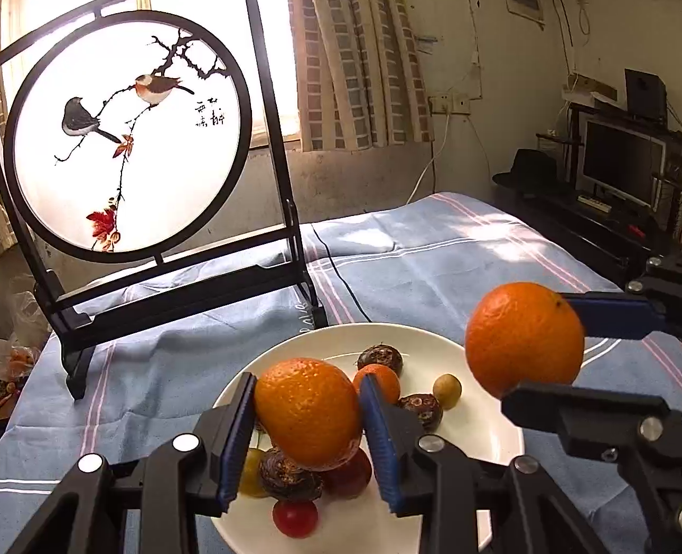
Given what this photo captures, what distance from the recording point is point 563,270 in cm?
42.4

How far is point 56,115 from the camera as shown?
0.21 meters

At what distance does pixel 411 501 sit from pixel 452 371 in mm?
242

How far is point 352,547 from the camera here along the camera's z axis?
16.4 cm

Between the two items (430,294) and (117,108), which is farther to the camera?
(430,294)

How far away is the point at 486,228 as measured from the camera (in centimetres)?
57.1

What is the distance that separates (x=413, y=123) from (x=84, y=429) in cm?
105.8

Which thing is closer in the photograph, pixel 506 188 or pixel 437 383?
pixel 437 383

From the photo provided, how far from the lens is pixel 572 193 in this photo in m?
0.98

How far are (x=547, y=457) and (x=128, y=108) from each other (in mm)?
527

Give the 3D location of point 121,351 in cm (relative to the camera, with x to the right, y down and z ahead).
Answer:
(-29.2, 9.7, 35.4)

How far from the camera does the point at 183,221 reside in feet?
1.13

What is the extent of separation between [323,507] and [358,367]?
136 mm

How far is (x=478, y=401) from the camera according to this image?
0.833ft

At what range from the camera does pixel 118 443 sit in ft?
0.73

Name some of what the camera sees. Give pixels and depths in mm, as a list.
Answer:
- dimpled orange (307,412): 92 mm

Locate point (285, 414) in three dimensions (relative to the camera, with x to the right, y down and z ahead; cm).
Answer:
(-1.7, 4.2, 9.2)

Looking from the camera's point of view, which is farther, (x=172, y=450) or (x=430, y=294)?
(x=430, y=294)
